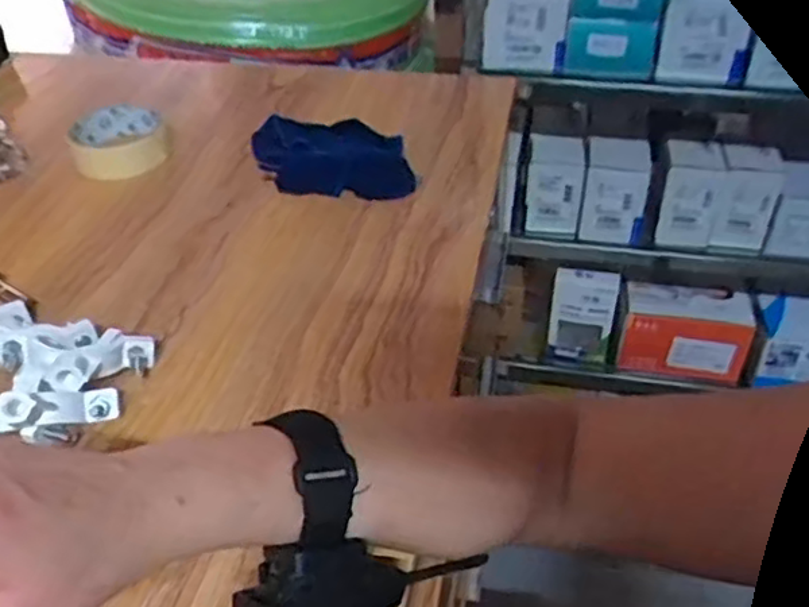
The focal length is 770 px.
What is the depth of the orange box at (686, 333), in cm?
105.8
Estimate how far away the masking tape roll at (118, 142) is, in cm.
68.5
